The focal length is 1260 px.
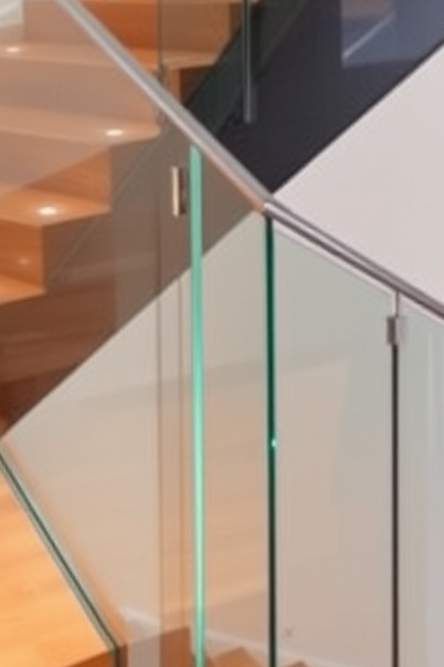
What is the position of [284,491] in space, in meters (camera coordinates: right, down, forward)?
(0.10, 0.25, 2.09)

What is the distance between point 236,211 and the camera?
1.97 m

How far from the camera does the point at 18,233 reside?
2.85 metres

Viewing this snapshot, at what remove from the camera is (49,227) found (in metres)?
2.75

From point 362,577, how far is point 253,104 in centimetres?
125

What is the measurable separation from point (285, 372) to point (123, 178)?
0.62m

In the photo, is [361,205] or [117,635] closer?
[117,635]

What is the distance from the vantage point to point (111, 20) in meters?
3.77

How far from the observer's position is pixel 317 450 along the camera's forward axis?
2290mm

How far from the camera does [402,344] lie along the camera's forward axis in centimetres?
253

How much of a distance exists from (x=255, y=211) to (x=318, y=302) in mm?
289

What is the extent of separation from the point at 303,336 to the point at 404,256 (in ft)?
8.73

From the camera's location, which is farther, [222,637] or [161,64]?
[161,64]

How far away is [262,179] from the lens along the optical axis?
130 inches

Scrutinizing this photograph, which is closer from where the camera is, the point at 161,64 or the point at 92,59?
the point at 92,59

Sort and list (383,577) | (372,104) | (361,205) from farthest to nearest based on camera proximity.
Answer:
(361,205), (372,104), (383,577)

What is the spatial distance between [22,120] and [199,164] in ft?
3.17

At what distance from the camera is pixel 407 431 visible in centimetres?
275

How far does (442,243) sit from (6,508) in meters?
2.54

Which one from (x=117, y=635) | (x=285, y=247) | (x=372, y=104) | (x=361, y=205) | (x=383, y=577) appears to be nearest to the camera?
(x=285, y=247)

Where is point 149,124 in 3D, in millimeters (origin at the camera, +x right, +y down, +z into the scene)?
(-131, -379, 2268)

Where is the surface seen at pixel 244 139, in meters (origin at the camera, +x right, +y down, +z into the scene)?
(0.06, -0.51, 3.30)

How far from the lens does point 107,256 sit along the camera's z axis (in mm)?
2515
